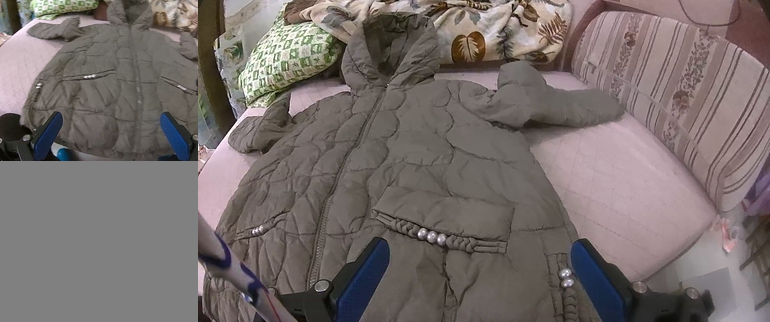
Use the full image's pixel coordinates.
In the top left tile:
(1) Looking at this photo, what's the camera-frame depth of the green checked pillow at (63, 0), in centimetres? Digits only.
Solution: 60.8
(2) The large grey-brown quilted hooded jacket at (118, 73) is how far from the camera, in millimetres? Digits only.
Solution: 288
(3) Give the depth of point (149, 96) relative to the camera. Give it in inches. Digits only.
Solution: 9.7
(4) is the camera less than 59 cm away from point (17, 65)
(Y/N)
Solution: Y.
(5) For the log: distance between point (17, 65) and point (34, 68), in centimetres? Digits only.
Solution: 9.6
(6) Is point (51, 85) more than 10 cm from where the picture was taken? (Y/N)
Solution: Y.
